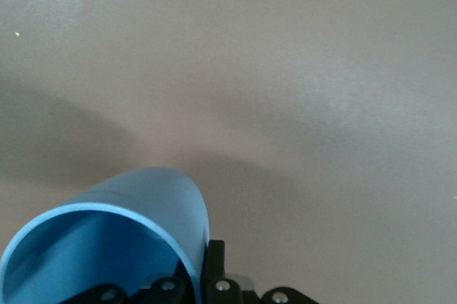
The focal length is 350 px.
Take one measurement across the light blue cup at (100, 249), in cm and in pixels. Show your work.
True size ≈ 6.9 cm
Opposite edges: (13, 238), (202, 262)
Apparent size = √((202 - 13)² + (262 - 238)²) = 191 px
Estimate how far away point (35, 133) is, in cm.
27.0
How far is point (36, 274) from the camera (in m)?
0.147
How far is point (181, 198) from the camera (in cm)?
16.4
